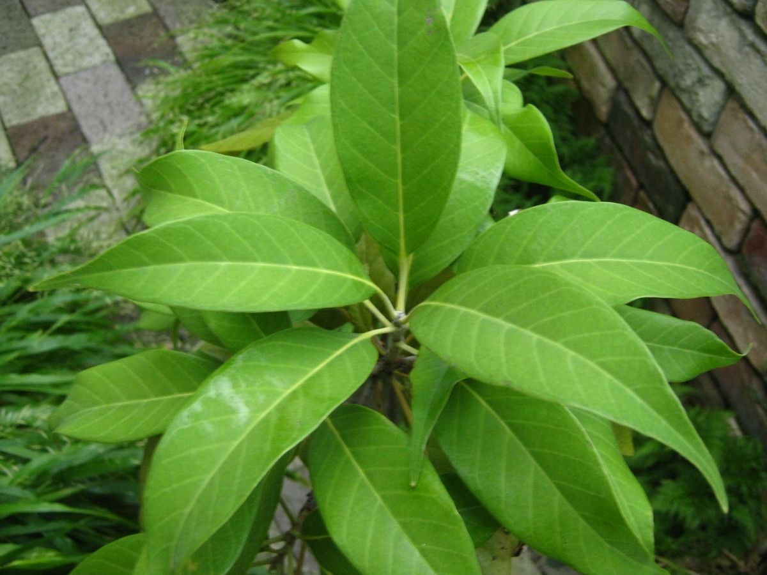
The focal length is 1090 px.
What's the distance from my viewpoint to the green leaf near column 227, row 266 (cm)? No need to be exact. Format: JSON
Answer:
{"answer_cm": 52}
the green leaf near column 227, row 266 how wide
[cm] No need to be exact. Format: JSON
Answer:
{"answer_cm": 5}
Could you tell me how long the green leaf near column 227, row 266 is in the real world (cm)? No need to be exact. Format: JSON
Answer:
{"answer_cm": 16}
